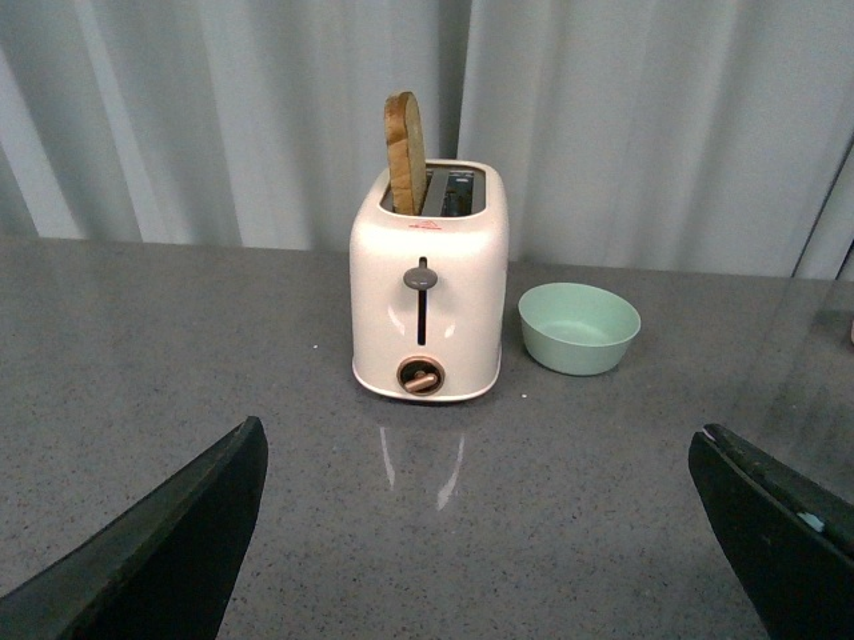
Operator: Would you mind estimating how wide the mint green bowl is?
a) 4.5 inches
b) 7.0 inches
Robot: a
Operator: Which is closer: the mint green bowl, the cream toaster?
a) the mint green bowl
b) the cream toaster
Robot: b
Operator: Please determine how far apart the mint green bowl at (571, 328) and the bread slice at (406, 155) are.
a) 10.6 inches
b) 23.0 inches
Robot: a
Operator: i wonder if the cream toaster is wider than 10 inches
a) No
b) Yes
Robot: a
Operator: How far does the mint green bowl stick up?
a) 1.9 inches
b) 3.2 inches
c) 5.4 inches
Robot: a
